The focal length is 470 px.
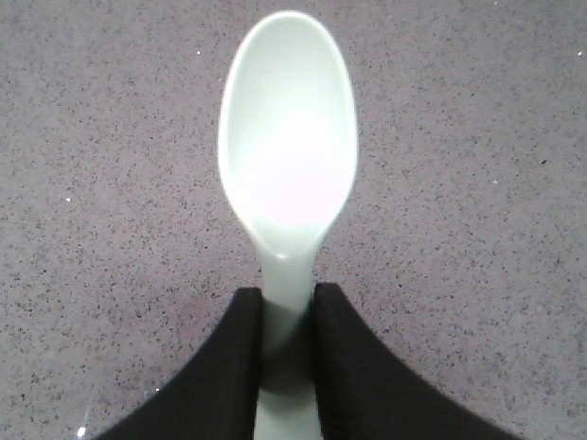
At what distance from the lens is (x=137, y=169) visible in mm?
398

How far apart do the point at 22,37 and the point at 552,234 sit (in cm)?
51.7

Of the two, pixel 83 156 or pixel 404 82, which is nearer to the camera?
pixel 83 156

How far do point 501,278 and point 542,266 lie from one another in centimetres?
3.9

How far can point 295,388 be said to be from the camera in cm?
11.7

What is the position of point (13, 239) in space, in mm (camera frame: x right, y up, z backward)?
(-220, -16, -368)

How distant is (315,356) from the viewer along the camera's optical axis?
110 millimetres

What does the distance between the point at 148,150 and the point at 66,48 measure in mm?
139

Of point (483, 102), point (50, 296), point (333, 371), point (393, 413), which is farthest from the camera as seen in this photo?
point (483, 102)

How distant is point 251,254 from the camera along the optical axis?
14.94 inches

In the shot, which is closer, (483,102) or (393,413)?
(393,413)

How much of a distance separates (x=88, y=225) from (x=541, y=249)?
37.5cm

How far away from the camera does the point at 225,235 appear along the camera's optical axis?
38.4 cm

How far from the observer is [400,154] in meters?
0.425

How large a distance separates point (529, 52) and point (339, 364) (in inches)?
19.68

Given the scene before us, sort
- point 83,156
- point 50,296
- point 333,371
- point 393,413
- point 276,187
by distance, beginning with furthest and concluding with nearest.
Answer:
point 83,156, point 50,296, point 276,187, point 333,371, point 393,413

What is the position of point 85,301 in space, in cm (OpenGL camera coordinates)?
(-15.7, -6.1, -35.6)

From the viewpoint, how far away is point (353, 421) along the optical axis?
0.072 metres

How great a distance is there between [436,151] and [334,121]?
0.344m

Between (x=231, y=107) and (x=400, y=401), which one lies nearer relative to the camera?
(x=400, y=401)

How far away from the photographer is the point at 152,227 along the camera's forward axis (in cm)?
38.1

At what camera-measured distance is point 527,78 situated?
0.468 meters

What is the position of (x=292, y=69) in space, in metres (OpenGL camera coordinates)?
(0.000, 0.034, -0.105)
